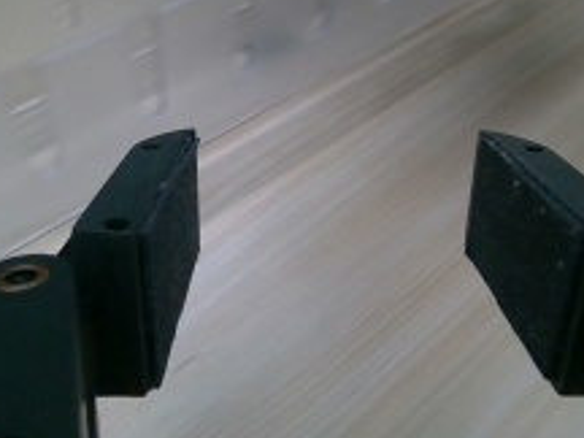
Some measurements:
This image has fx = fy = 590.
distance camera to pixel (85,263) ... 3.0 inches
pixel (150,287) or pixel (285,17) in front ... Pixel (150,287)
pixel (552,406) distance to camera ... 7.0 inches
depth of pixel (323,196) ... 8.7 inches
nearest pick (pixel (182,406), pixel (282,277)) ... Pixel (182,406)
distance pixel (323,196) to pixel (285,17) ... 2.7 inches
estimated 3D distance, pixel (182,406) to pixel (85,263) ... 4.4 inches
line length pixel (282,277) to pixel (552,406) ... 3.6 inches
